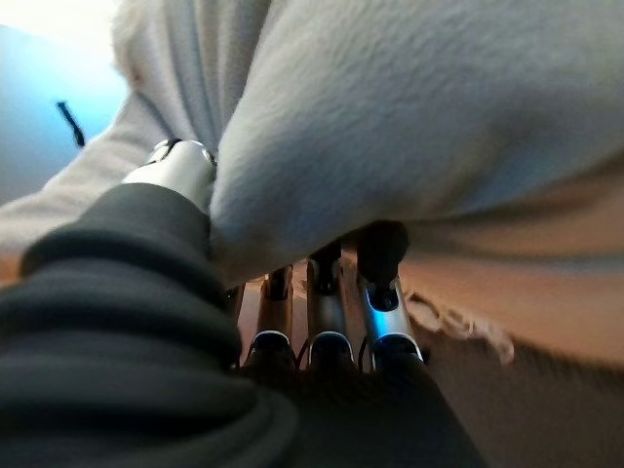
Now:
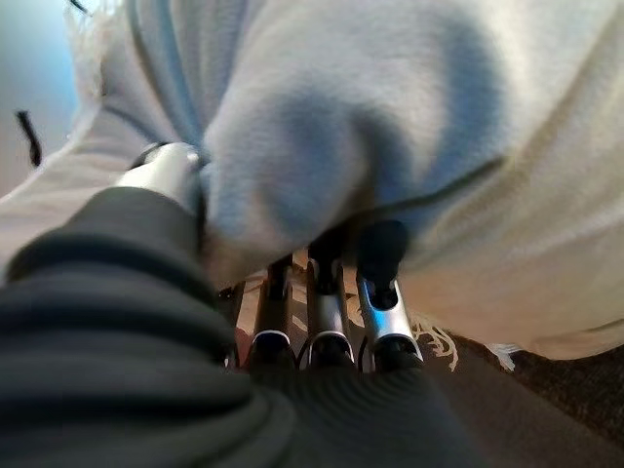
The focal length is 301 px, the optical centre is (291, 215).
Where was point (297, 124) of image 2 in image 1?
moved
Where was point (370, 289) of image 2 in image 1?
on the gripper
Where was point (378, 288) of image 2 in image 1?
on the gripper
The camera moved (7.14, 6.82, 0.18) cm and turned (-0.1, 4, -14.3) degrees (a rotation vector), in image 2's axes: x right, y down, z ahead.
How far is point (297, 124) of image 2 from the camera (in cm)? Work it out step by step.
In image 1: it moved, so can't triangulate
Depth ≈ 6.8 cm
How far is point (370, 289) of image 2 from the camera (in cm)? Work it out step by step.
In image 1: it moves with the camera, so can't triangulate
Depth ≈ 10.2 cm
